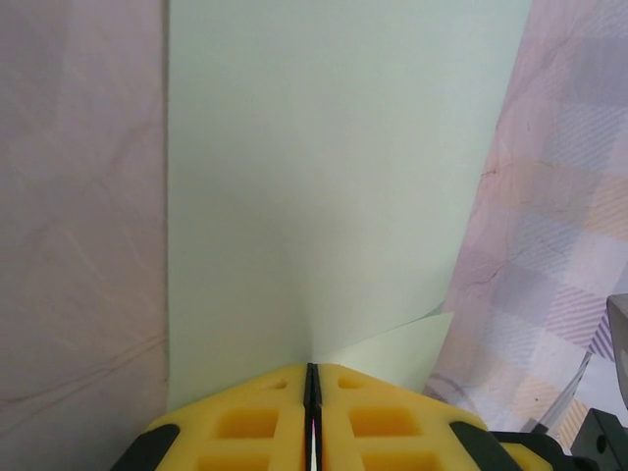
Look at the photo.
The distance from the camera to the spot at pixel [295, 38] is 61 mm.
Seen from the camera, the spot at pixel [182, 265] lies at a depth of 61 mm.
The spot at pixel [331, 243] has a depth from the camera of 84 mm.
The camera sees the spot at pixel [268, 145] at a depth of 65 mm.
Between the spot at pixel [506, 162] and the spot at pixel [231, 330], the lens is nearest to the spot at pixel [231, 330].
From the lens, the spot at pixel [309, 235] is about 78 mm away.
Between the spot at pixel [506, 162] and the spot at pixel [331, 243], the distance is 83 mm.
